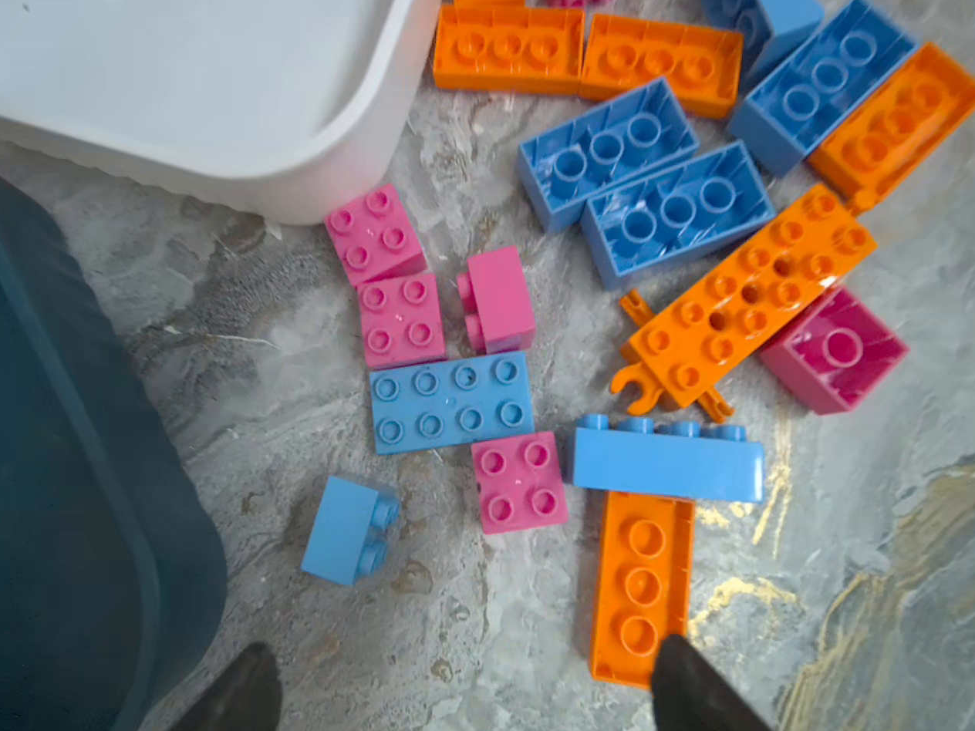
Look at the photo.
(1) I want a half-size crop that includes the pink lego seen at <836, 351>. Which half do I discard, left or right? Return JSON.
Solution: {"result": "left"}
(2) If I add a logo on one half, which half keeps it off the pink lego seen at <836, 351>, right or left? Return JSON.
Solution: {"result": "left"}
